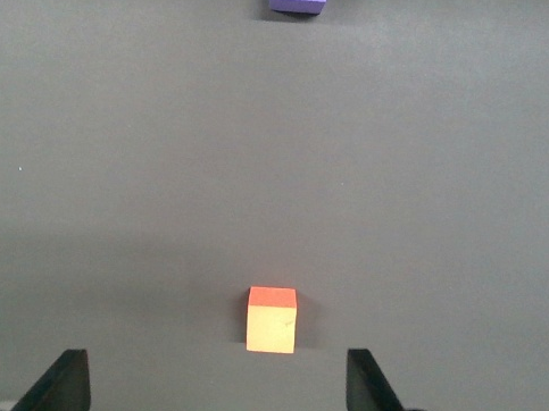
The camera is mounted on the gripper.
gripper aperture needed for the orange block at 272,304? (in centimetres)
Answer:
Roughly 6.0 centimetres.
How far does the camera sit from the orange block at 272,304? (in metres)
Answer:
It's about 0.567 metres away.
